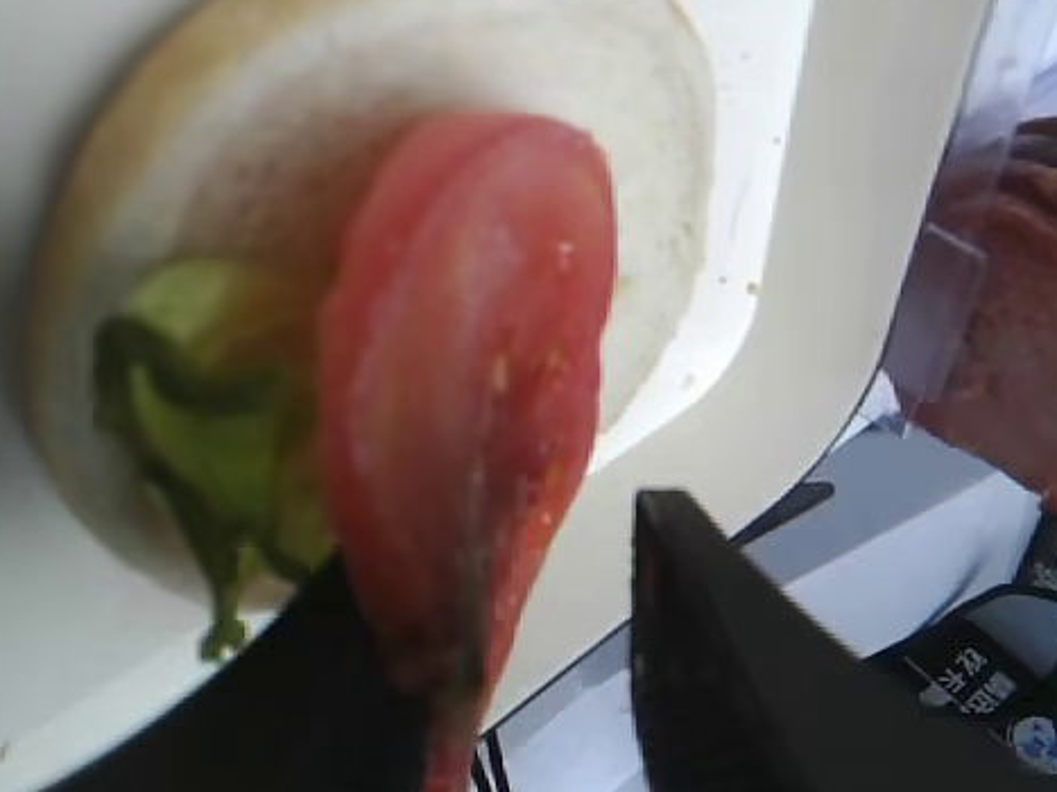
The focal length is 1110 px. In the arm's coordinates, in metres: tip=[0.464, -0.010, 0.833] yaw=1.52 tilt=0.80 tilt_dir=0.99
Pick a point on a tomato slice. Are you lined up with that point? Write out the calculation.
Tomato slice: at (474, 354)
Going straight down, the gripper lands at: (318, 361)
Gap right in the image: about -0.005 m (measured parallel to the ground, though from here the point appears right of the landing spot)
Gap up in the image: about 0.033 m
Image right, in the arm's axes = (cos(yaw), sin(yaw)) = (cos(1.52), sin(1.52)) = (0.051, 0.999)
Image up, in the arm's axes = (-sin(yaw), cos(yaw)) = (-0.999, 0.051)
Move = gap right * image right + gap up * image up = -0.005 * (0.051, 0.999) + 0.033 * (-0.999, 0.051) = (-0.033, -0.003) m
New position = tip + move = (0.464, -0.010) + (-0.033, -0.003) = (0.431, -0.013) m
Length of the move = sqrt((-0.033)^2 + (-0.003)^2) = 0.033 m
Lined up (within 0.02 m)? 0.033 >= 0.02, so no
